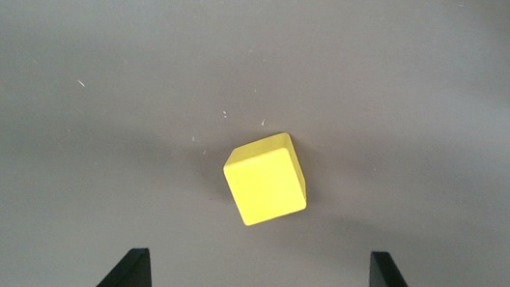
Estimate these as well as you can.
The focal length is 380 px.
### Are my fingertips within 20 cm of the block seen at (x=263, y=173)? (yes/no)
yes

